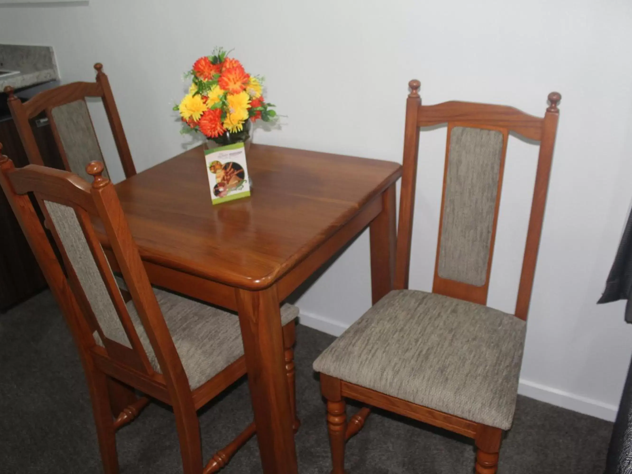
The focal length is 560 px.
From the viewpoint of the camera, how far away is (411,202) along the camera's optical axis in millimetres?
1678

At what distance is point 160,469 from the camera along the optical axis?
179cm

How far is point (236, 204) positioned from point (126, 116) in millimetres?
1144

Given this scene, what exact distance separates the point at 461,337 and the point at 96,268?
92 centimetres

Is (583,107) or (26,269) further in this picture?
(26,269)

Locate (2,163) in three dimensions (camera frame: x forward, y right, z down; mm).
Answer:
(1237, -693, -163)

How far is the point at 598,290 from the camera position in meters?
1.69

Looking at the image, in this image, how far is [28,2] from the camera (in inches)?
98.7

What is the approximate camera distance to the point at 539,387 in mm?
1940

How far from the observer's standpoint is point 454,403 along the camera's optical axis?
51.4 inches

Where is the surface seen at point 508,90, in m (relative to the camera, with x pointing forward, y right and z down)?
(1.59, 0.55, -0.42)

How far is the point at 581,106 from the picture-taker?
151cm

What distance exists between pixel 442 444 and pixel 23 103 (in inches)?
69.6

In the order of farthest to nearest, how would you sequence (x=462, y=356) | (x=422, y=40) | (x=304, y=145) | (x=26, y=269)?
(x=26, y=269)
(x=304, y=145)
(x=422, y=40)
(x=462, y=356)

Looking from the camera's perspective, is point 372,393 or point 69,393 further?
point 69,393

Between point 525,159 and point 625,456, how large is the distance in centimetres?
102

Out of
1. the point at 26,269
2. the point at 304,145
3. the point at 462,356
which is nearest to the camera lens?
the point at 462,356

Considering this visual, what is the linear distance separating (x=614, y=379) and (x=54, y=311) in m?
2.33

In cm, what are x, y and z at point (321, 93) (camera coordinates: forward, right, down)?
(192, 2, -50)

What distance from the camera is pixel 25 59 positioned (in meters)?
2.67

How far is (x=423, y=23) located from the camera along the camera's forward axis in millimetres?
1638

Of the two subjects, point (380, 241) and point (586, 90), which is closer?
point (586, 90)

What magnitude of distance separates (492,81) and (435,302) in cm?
66
